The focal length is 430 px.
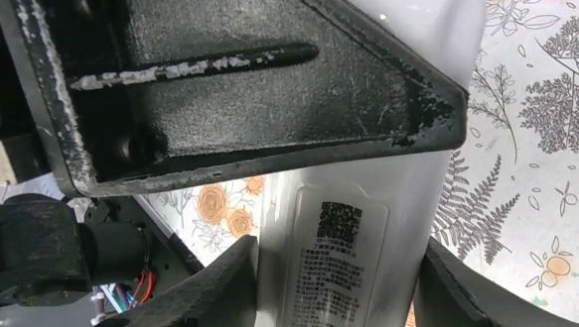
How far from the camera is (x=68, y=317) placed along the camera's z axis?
542 mm

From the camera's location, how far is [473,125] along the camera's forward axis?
0.919ft

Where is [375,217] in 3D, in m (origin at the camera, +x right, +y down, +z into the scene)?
(0.022, 0.014, 0.107)

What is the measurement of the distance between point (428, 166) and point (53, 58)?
0.271 feet

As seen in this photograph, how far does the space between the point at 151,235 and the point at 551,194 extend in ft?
1.211

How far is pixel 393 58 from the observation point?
86 mm

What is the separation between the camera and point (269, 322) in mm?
125

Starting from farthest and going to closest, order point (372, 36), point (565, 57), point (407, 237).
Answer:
point (565, 57) > point (407, 237) > point (372, 36)

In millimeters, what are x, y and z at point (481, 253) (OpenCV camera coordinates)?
(126, 59, 268)

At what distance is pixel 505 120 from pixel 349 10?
0.732 feet

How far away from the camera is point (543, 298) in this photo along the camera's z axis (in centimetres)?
24.3

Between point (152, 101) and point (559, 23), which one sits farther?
point (559, 23)

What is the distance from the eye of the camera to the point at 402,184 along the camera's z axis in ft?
0.342

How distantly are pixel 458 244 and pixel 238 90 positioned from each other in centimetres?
23.2

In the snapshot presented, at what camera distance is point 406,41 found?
93 mm

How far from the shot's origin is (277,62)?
0.091m

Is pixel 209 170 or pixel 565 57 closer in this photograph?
pixel 209 170

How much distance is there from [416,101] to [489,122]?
8.45 inches

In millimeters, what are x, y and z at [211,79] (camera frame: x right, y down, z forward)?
(-16, -18, 95)

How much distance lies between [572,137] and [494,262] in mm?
92

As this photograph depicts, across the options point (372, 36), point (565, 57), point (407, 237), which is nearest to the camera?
point (372, 36)

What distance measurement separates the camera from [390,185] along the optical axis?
0.105 meters

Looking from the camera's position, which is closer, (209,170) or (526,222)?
(209,170)
